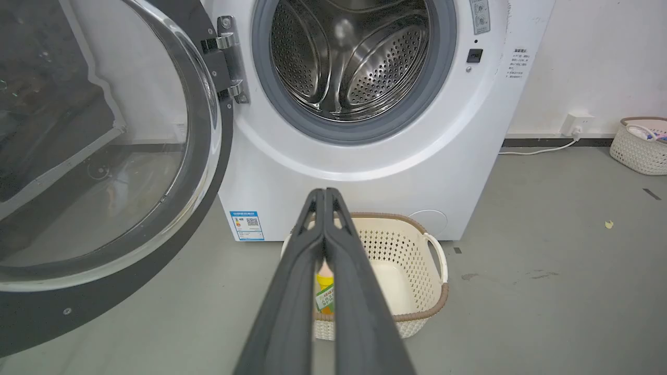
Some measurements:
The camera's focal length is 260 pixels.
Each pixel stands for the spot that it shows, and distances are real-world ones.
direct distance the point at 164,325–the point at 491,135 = 80 cm.
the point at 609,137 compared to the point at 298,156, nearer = The point at 298,156.
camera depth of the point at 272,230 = 66 cm.
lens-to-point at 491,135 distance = 48 cm.
